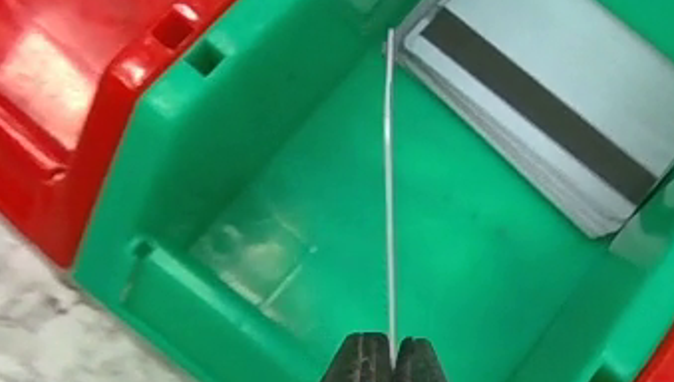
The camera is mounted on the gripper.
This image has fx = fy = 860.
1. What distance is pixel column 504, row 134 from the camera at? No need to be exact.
263mm
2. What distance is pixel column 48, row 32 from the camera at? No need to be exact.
279mm
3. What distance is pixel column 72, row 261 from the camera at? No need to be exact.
226mm
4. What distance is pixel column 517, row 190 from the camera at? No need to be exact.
268mm
